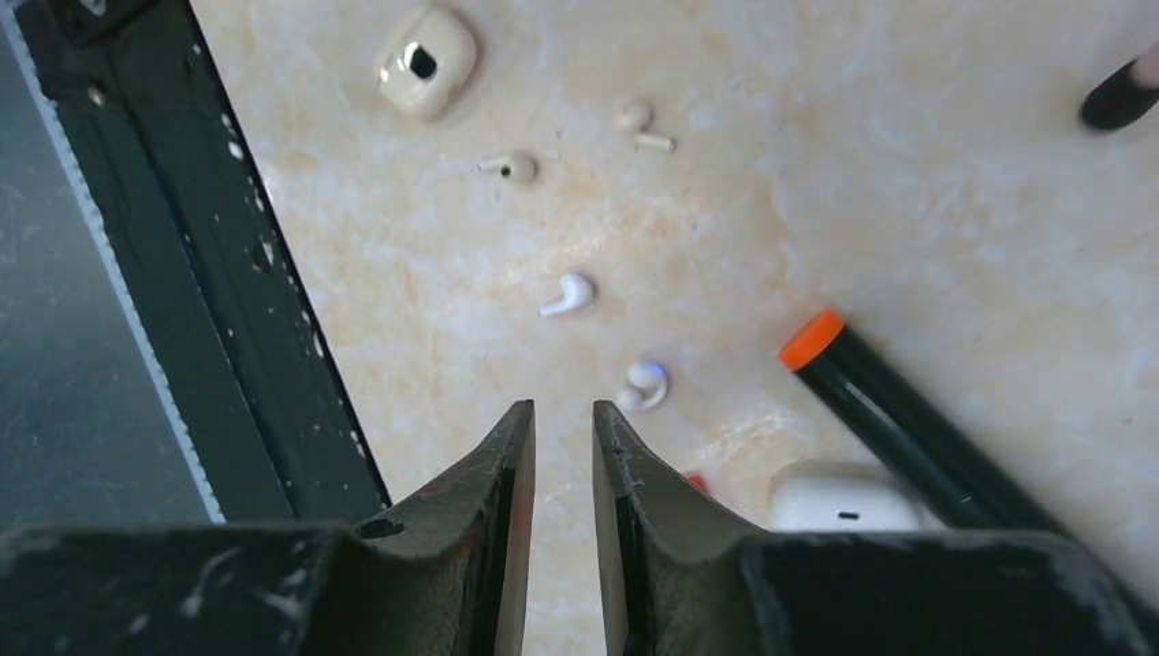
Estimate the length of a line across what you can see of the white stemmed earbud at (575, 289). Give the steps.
Physical size ~ 2.2 cm
Opposite edges: (560, 313), (584, 277)
Size in pixels = sqrt((584 - 560)**2 + (313 - 277)**2) = 43 px
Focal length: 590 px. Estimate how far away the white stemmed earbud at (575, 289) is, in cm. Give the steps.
Depth = focal length * physical size / size in pixels = 590 * 2.2 / 43 = 30.2 cm
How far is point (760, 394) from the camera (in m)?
0.294
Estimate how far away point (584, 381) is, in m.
0.316
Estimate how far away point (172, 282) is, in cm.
36.7
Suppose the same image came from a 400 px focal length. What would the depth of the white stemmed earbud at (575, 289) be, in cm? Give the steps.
Depth = focal length * physical size / size in pixels = 400 * 2.2 / 43 = 20.5 cm
